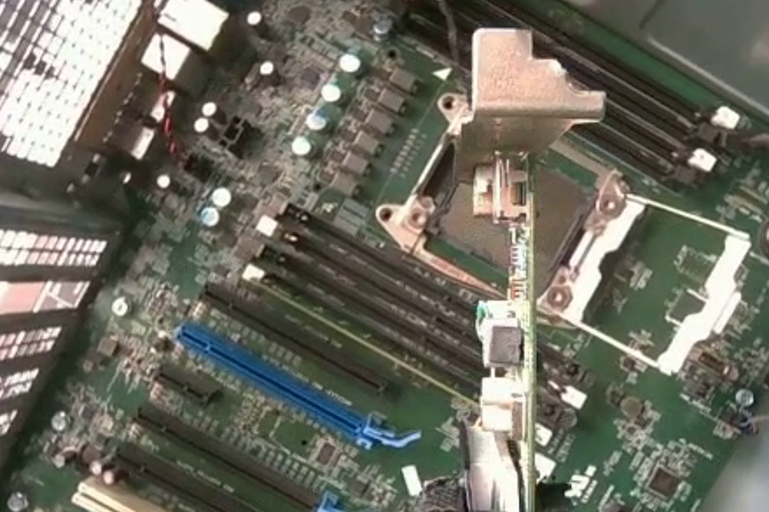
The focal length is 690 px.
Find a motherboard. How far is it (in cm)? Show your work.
Location: (268, 395)
Opposite edges: (131, 176), (715, 476)
Size in pixels = √((715 − 131)² + (476 − 176)²) = 657 px
Actual size ≈ 29.4 cm
Depth = focal length × actual size ÷ size in pixels = 690 × 29.4 ÷ 657 = 30.9 cm
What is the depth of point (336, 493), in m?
0.310
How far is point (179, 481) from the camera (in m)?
0.304
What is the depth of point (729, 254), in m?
0.262
